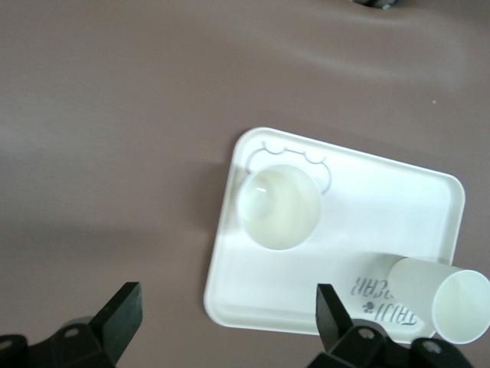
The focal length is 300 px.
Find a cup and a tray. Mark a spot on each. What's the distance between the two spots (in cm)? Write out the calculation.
Cup: at (448, 295), depth ≈ 33.0 cm
Tray: at (388, 210), depth ≈ 36.6 cm
Offset across the image ≈ 10.5 cm
Depth offset = 36.6 − 33.0 = 3.6 cm
Distance = √(offset across the image² + depth offset²) = √(10.5² + 3.6²) = 11.1 cm
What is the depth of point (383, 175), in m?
0.362
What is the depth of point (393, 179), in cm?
36.6
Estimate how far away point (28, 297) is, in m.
0.287
